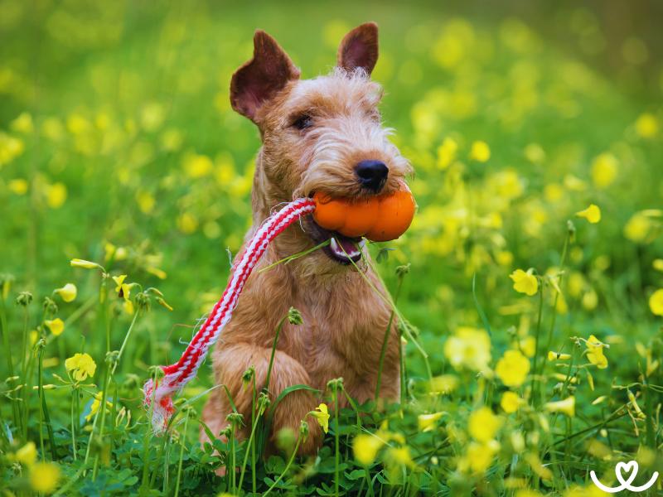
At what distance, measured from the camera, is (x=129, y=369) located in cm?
370

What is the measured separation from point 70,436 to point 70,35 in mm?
11803

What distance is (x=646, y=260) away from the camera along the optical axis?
5449 millimetres

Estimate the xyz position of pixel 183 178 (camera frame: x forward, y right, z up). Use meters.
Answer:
(5.57, -1.17, 0.55)

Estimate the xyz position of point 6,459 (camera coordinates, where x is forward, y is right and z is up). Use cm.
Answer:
(206, -95, -62)

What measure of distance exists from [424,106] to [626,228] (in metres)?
3.84

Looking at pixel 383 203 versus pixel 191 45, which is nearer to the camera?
pixel 383 203

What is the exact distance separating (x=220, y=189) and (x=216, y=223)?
686mm

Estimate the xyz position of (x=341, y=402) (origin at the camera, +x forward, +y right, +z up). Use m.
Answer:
(2.66, 0.04, -0.58)

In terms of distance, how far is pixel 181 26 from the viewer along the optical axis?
6449mm

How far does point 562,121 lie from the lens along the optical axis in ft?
32.7

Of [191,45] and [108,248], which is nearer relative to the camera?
[108,248]

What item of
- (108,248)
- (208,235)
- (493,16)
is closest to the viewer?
(108,248)

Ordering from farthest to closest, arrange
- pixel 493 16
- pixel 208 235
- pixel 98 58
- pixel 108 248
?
1. pixel 493 16
2. pixel 98 58
3. pixel 208 235
4. pixel 108 248

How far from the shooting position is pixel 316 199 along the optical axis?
246 cm

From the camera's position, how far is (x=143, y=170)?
6305mm

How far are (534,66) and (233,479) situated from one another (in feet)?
39.0

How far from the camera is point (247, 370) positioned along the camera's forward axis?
2236mm

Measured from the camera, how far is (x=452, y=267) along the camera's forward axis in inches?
203

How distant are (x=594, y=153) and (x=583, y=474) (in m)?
6.74

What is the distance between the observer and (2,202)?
5.33 m

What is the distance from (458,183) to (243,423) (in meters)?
2.70
